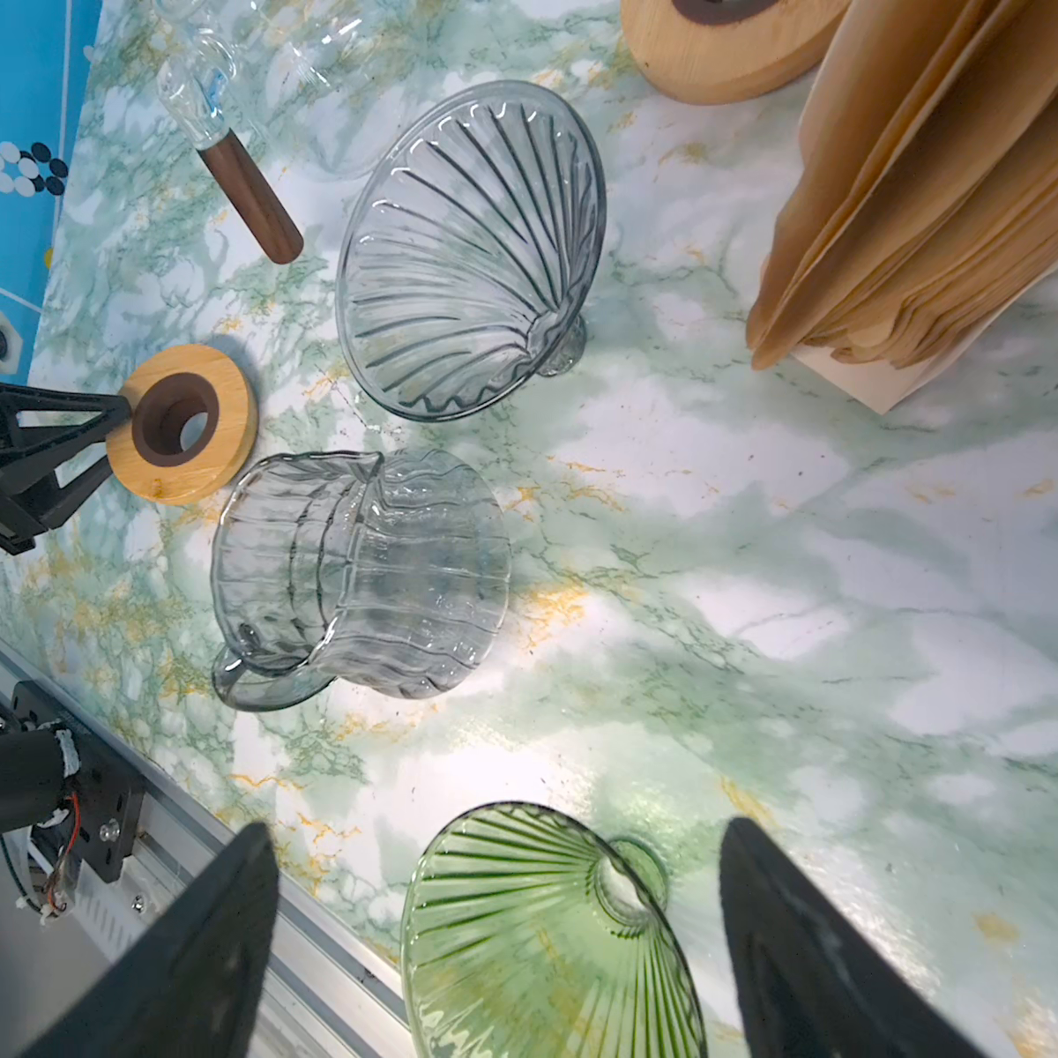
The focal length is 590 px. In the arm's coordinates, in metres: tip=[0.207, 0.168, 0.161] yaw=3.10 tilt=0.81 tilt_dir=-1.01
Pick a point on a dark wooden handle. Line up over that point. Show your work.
Dark wooden handle: pixel (227, 160)
Spot straight below the gripper: (695, 718)
Error right in the image ≈ -0.190 m
Error up in the image ≈ 0.243 m
Image right, in the arm's axes = (cos(yaw), sin(yaw)) = (cos(3.10), sin(3.10)) = (-0.999, 0.042)
Image up, in the arm's axes = (-sin(yaw), cos(yaw)) = (-0.042, -0.999)
Move = error right × image right + error up × image up = -0.190 × (-0.999, 0.042) + 0.243 × (-0.042, -0.999) = (0.180, -0.251) m
New position = tip + move = (0.207, 0.168) + (0.180, -0.251) = (0.387, -0.083) m
Length of the move = √(0.180² + (-0.251)²) = 0.309 m
Lined up before the move (within 0.02 m)? 0.309 ≥ 0.02, so no
